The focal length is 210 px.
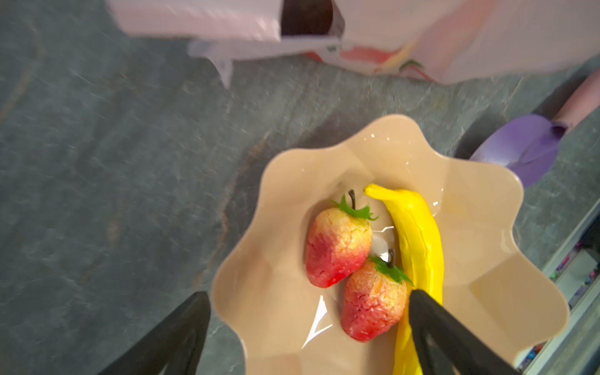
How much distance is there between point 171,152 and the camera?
223 millimetres

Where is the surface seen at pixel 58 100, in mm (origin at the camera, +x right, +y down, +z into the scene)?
(-261, -85, 225)

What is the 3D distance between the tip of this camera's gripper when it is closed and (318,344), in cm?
12.6

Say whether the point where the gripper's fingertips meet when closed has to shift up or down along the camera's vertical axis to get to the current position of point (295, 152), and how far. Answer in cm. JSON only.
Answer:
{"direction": "up", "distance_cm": 7.3}

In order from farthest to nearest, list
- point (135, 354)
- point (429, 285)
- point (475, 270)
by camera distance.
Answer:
point (475, 270) → point (429, 285) → point (135, 354)

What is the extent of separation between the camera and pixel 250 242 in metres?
0.165

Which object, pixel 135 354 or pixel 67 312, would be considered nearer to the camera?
pixel 135 354

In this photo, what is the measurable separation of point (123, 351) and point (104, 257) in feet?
0.290

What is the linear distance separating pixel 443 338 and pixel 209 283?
207 mm

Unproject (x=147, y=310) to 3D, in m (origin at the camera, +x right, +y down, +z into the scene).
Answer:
(-0.156, 0.118, 0.212)

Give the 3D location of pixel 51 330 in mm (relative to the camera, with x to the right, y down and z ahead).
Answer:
(-249, 136, 209)

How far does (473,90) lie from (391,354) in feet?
0.880

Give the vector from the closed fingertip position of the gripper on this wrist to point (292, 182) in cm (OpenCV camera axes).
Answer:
(-0.8, -5.2, 7.5)

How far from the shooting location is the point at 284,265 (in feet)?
0.643

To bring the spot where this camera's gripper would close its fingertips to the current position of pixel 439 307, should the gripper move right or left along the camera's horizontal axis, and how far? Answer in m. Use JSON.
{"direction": "right", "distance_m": 0.053}

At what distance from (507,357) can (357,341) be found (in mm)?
107

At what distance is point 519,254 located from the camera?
160 millimetres

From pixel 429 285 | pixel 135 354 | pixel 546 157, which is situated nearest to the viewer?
pixel 135 354

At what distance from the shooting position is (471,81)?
0.232 m

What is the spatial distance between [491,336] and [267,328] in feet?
0.564

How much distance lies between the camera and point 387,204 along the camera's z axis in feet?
0.557

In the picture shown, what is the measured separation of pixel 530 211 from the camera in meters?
0.225

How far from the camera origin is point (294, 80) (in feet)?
0.755

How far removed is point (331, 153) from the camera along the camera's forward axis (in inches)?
6.77

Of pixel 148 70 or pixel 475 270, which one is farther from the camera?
pixel 148 70

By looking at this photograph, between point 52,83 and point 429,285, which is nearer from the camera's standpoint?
point 429,285

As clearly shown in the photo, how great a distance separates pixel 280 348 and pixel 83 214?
23.5 centimetres
